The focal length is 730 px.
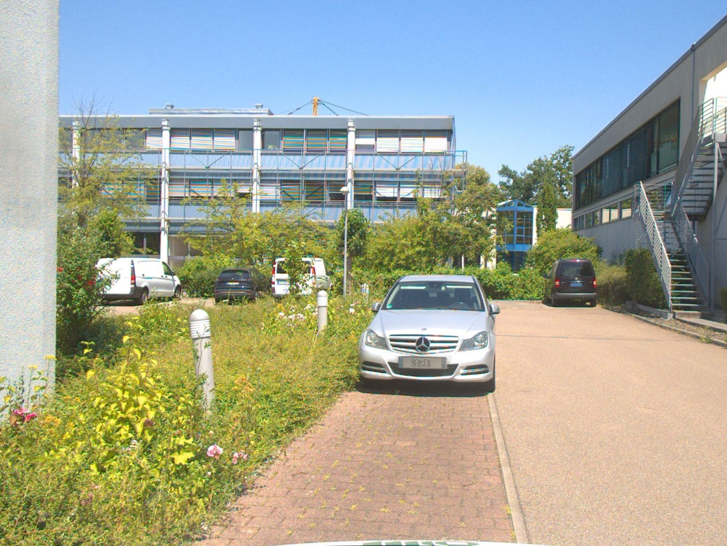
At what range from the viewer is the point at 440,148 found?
4552 centimetres

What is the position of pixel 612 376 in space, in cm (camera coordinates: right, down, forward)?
(372, 146, 1087)

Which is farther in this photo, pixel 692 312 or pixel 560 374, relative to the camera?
pixel 692 312

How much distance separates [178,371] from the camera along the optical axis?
24.4 feet

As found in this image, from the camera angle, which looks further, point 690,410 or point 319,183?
point 319,183

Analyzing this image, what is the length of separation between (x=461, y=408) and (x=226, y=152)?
135 feet

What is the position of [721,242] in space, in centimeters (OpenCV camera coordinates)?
(1183, -96, 2394)

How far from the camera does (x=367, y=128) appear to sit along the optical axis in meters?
45.7

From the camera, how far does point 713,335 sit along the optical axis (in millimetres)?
16732

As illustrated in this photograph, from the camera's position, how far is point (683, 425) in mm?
7489

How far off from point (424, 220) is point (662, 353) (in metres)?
21.6

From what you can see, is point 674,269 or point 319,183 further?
point 319,183

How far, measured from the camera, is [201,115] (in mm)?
54981

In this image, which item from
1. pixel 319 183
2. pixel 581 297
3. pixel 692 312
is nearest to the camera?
pixel 692 312

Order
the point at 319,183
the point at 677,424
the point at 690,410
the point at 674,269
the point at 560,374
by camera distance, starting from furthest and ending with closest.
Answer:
1. the point at 319,183
2. the point at 674,269
3. the point at 560,374
4. the point at 690,410
5. the point at 677,424

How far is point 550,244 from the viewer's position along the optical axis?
4073 centimetres

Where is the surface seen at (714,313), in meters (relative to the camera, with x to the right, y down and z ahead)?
(10.39, 1.14, 21.50)

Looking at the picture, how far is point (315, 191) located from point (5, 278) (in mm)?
43310

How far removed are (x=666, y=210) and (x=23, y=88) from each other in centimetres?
2710

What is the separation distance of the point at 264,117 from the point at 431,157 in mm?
11564

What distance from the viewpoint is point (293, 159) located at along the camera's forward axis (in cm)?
4662

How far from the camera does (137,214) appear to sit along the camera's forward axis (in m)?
40.7

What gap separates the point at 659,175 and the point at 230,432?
97.1ft
